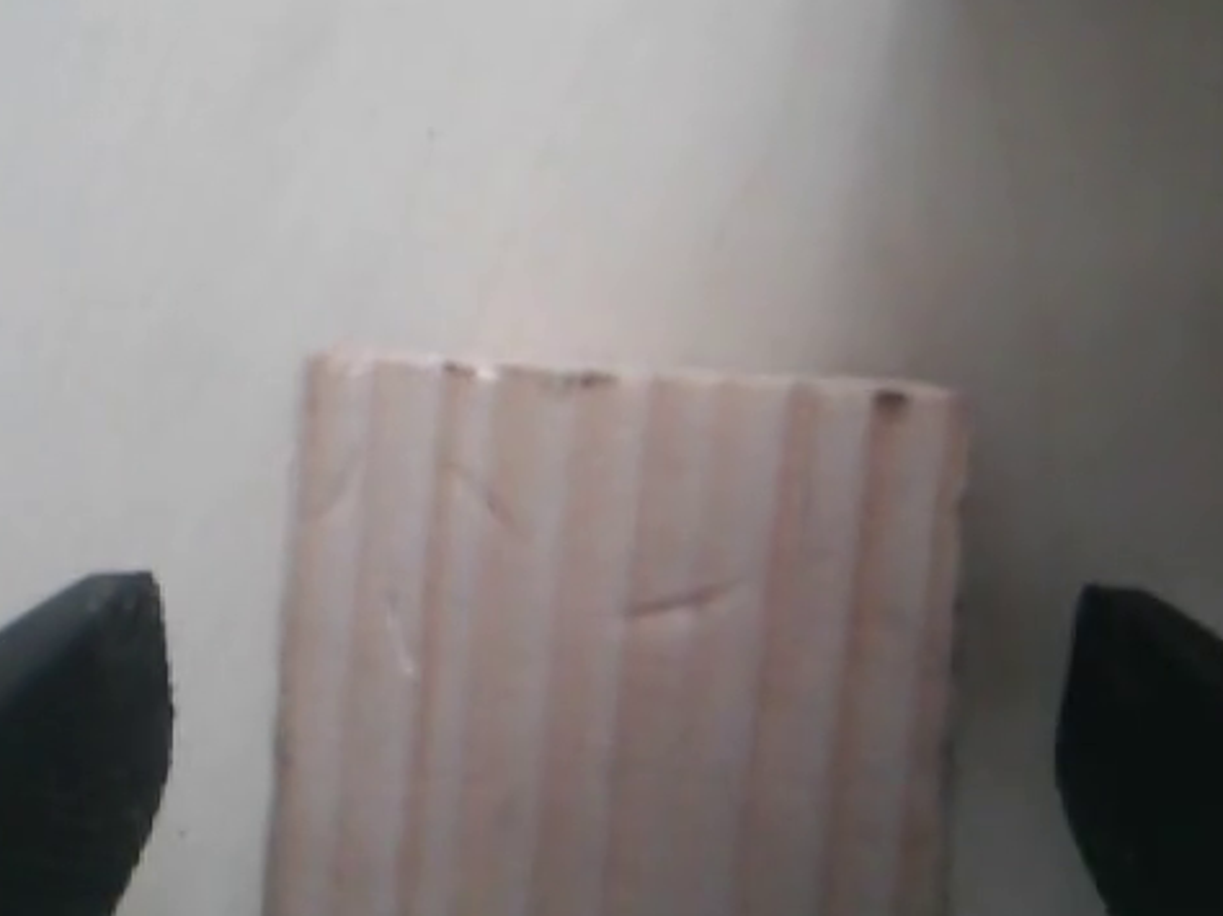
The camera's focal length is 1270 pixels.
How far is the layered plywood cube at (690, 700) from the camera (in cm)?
9.0
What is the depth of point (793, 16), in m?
0.138
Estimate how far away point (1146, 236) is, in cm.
13.3
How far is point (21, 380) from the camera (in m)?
0.148
